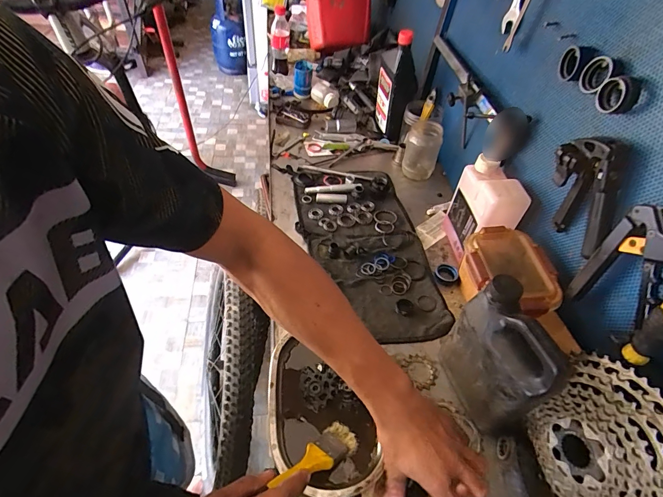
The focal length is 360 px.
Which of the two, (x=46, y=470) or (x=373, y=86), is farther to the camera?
(x=373, y=86)

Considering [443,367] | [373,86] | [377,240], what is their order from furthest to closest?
[373,86], [377,240], [443,367]

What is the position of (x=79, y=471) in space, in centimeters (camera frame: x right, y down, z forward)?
(-20.8, 18.4, 29.5)

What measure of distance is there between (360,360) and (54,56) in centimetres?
34.3

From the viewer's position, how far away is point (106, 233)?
0.24 m

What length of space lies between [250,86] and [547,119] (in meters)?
2.31

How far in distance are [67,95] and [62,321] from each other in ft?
0.49

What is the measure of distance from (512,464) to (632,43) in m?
0.52

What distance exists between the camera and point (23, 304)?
0.20 m

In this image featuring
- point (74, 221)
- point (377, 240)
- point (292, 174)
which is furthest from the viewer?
point (292, 174)

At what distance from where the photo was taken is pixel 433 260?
27.06 inches

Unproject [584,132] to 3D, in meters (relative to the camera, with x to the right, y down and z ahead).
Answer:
(0.327, -0.150, 0.461)

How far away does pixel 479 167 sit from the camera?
0.60 metres

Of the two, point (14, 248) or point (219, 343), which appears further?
point (219, 343)

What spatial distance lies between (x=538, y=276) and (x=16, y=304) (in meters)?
0.55

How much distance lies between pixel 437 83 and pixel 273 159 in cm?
41.5

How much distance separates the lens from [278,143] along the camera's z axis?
882 mm

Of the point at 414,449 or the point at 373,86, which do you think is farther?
the point at 373,86

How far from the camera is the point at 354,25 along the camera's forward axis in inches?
44.86

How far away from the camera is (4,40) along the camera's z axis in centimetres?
18.3

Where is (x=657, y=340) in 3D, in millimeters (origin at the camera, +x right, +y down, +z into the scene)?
(299, 84, 328)

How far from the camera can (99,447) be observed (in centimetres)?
31.6

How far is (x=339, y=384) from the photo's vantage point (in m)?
0.51
